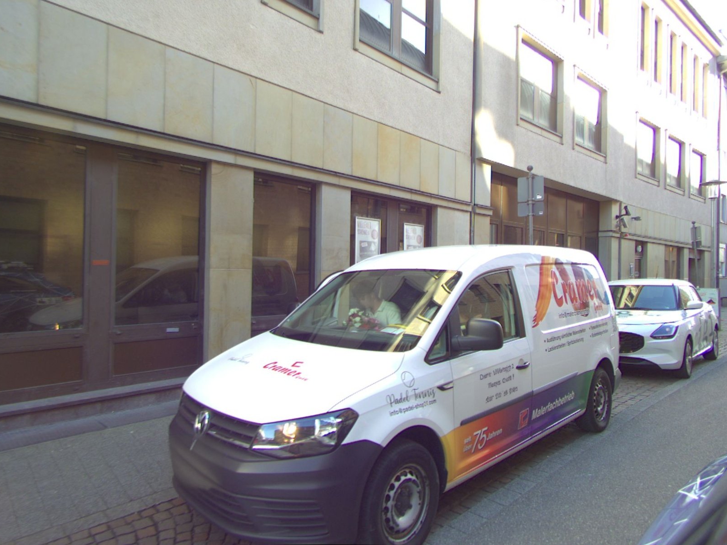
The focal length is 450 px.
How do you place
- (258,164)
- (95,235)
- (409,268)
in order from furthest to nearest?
(258,164) → (95,235) → (409,268)

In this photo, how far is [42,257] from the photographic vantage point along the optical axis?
166 inches

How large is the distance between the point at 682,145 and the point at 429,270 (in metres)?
21.5

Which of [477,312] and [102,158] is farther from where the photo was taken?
[102,158]

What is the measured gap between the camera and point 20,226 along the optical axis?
4.03 meters

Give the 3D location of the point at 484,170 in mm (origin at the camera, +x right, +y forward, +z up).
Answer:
(2641, 10136, 2175)

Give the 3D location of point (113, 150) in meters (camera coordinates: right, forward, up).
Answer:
(-2.67, 4.62, 1.25)

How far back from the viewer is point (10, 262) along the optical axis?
13.1 feet

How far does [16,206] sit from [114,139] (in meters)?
1.13

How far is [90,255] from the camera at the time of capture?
453 cm

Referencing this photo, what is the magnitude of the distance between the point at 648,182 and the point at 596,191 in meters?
4.27

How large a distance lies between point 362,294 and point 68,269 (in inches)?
124

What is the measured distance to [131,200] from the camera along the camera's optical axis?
15.7ft

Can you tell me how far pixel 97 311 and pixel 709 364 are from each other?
365 inches

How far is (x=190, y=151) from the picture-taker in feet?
16.9

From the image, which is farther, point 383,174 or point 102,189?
point 383,174

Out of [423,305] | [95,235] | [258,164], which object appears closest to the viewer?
[423,305]

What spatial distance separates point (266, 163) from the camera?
5.90m

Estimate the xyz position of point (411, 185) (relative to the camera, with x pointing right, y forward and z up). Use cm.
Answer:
(86, 827, 151)

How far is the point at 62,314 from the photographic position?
4692 millimetres

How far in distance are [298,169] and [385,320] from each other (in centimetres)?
304

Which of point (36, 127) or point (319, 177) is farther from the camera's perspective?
point (319, 177)

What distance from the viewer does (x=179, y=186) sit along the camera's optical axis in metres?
5.20
